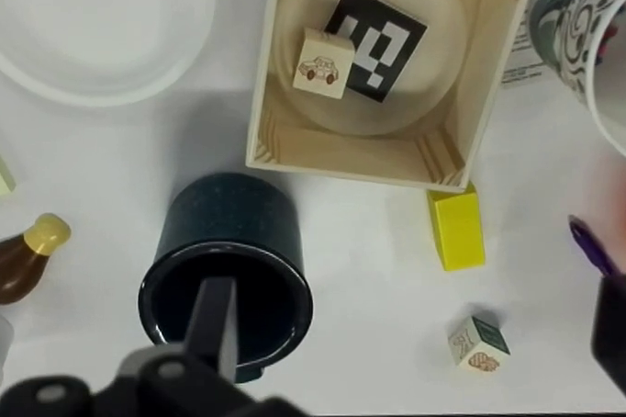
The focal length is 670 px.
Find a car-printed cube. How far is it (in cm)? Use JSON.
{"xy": [325, 63], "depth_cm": 38.2}
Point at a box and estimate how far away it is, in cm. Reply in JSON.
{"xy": [334, 143], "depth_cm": 42.3}
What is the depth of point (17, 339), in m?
0.529
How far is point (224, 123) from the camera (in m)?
0.440
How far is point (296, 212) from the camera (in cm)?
47.8
